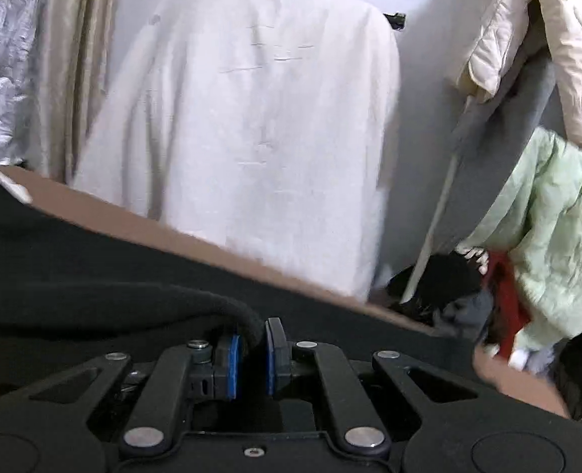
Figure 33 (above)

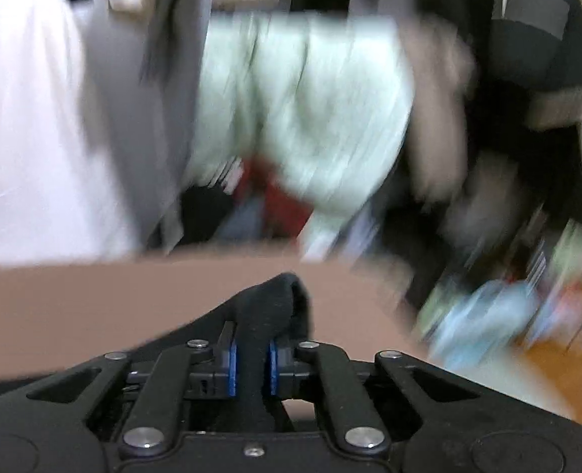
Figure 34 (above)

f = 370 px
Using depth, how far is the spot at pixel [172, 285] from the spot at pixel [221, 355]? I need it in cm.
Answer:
40.5
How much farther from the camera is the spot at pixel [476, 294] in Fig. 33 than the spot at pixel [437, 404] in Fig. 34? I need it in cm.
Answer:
78.0
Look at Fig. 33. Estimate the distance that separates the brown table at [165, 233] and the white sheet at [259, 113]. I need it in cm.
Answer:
35.6
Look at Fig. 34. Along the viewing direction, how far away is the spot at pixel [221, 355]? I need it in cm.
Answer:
9.7
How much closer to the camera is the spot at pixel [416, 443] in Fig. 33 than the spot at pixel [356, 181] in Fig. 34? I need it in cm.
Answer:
84.1
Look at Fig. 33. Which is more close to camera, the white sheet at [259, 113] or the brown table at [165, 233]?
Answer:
brown table
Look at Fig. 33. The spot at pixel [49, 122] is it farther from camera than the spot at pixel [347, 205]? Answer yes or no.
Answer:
yes
